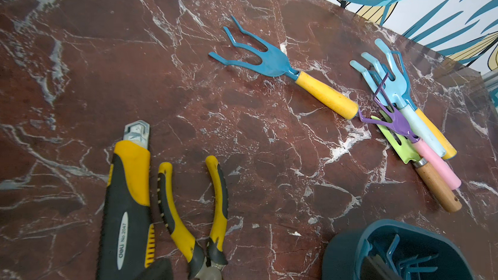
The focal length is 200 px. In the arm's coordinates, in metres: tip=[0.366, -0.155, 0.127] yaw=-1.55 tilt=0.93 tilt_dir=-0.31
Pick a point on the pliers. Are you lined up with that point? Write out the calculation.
Pliers: at (207, 264)
Going straight down, the gripper lands at: (221, 254)
Gap right in the picture: about -0.011 m
Gap up in the picture: about -0.008 m
Picture right, in the arm's axes = (cos(yaw), sin(yaw)) = (cos(-1.55), sin(-1.55)) = (0.021, -1.000)
Picture up, in the arm's axes = (-sin(yaw), cos(yaw)) = (1.000, 0.021)
Move = gap right * picture right + gap up * picture up = -0.011 * (0.021, -1.000) + (-0.008) * (1.000, 0.021) = (-0.008, 0.011) m
New position = tip + move = (0.366, -0.155) + (-0.008, 0.011) = (0.358, -0.144) m
Length of the move = sqrt((-0.008)^2 + 0.011^2) = 0.014 m
Lined up (within 0.02 m)? 0.014 < 0.02, so yes
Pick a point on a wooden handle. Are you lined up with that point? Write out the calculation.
Wooden handle: at (449, 202)
Going straight down, the gripper lands at: (221, 254)
Gap right in the picture: about 0.345 m
Gap up in the picture: about 0.061 m
Picture right, in the arm's axes = (cos(yaw), sin(yaw)) = (cos(-1.55), sin(-1.55)) = (0.021, -1.000)
Picture up, in the arm's axes = (-sin(yaw), cos(yaw)) = (1.000, 0.021)
Move = gap right * picture right + gap up * picture up = 0.345 * (0.021, -1.000) + 0.061 * (1.000, 0.021) = (0.068, -0.344) m
New position = tip + move = (0.366, -0.155) + (0.068, -0.344) = (0.434, -0.499) m
Length of the move = sqrt(0.068^2 + (-0.344)^2) = 0.351 m
Lined up (within 0.02 m)? 0.351 >= 0.02, so no
